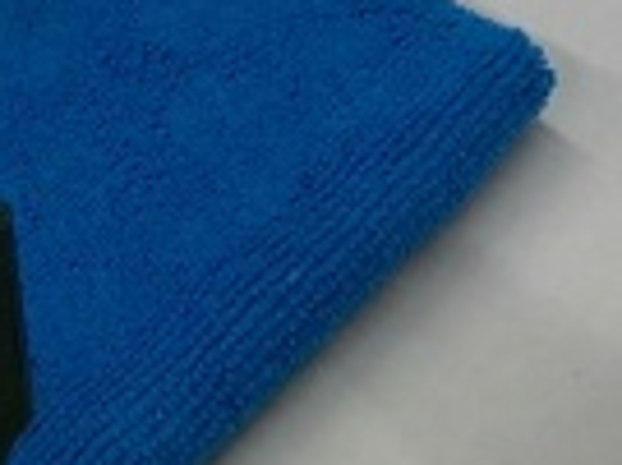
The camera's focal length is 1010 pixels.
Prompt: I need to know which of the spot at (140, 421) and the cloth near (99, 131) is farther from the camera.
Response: cloth near (99, 131)

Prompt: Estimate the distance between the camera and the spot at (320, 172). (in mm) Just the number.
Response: 160

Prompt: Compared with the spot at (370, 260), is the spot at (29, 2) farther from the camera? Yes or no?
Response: yes

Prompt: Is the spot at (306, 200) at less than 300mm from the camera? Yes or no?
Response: yes

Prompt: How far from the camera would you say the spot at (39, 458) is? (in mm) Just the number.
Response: 145

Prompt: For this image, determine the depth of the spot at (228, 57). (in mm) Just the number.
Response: 182

